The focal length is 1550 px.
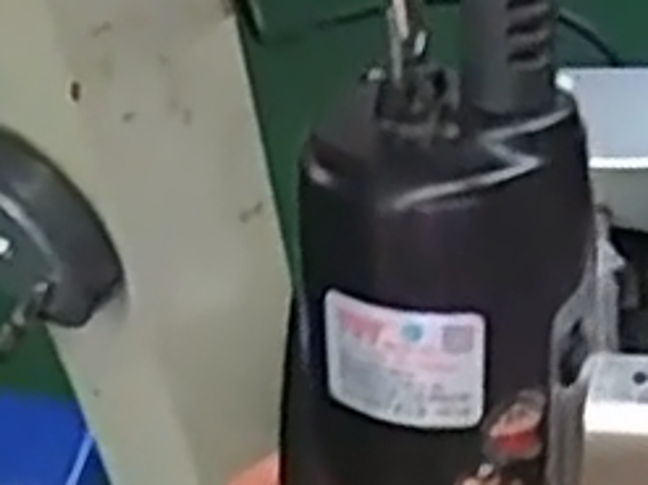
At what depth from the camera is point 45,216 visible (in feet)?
0.957

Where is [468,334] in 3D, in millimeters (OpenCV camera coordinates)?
(18, 11, 194)

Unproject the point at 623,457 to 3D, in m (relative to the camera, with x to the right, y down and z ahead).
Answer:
(0.065, 0.047, 0.333)

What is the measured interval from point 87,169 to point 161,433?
8.8cm

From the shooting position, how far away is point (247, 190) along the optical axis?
12.81 inches

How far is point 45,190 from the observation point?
0.290 m

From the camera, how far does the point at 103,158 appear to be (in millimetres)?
289

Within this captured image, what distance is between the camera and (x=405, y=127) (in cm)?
19.7

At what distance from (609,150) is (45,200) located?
15.1cm

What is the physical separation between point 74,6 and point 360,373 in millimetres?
98

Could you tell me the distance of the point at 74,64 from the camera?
0.270 metres

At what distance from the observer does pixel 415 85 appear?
0.640 ft

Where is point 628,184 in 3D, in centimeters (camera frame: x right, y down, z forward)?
(7.5, -1.4, 37.9)

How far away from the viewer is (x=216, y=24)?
28.9cm

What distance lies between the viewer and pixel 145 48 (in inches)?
11.13
